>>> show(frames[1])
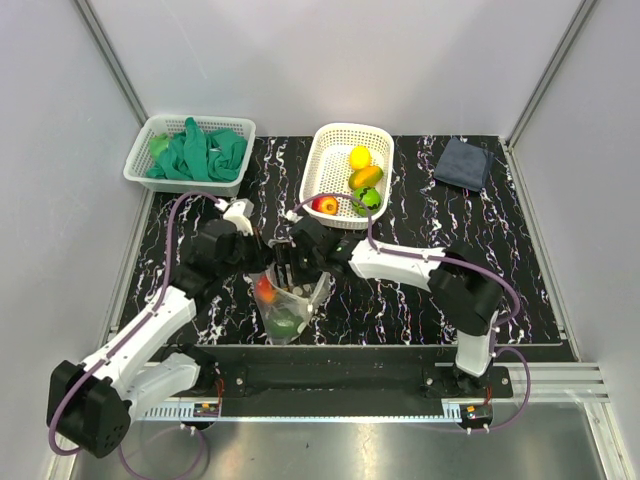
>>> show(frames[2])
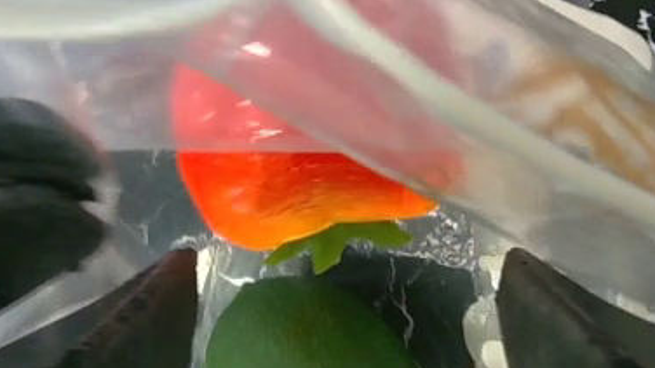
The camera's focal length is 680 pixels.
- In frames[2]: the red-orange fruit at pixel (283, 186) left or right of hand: left
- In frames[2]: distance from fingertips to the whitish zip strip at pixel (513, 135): 5.0 centimetres
